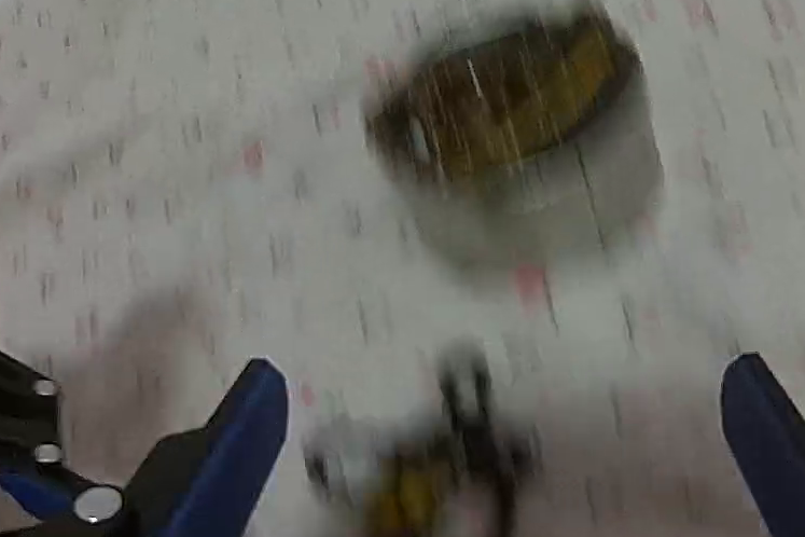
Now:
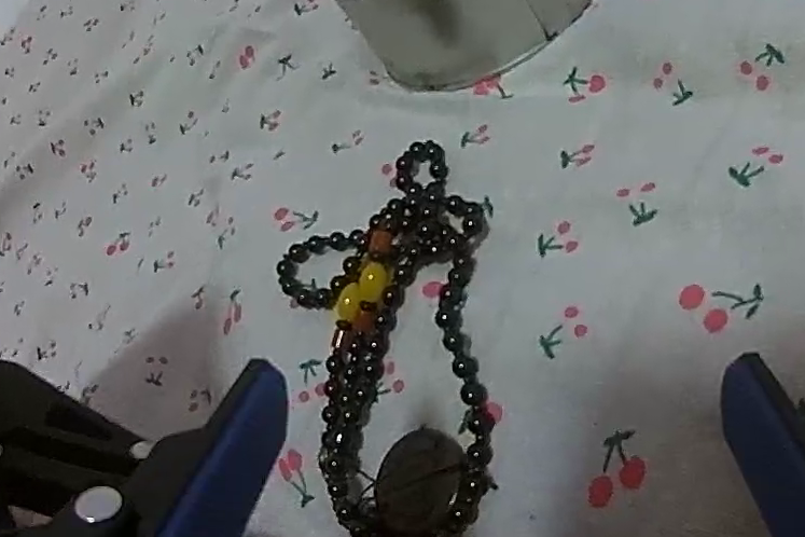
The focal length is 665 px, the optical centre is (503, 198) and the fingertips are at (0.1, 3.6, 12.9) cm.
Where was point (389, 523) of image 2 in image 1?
out of view
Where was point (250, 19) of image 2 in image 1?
[258, 107]
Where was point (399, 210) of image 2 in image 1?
[444, 444]
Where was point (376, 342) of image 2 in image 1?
out of view
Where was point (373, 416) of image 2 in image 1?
out of view
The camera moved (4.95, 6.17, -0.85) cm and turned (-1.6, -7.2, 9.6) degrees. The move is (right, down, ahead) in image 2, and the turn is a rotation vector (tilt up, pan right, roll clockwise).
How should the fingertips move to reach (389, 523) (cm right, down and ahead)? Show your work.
Same point in image 1: out of view, so can't triangulate
Depth ≈ 15.3 cm
Right of the camera ≈ -2.9 cm
Down from the camera ≈ 8.3 cm
Offset = (right, down, depth) − fingertips = (-2.9, 8.3, 15.3) − (0.1, 3.6, 12.9) = (-3.0, 4.7, 2.4) cm
If I closed now, would that point be between the fingertips? no
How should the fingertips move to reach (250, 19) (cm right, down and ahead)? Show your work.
Same point in image 1: (258, 107)
Lens distortion: too large to triangulate
Depth ≈ 30.9 cm
Right of the camera ≈ -12.8 cm
Down from the camera ≈ -9.0 cm
Offset = (right, down, depth) − fingertips = (-12.8, -9.0, 30.9) − (0.1, 3.6, 12.9) = (-12.9, -12.6, 18.0) cm
If I closed now, would that point be between the fingertips? no
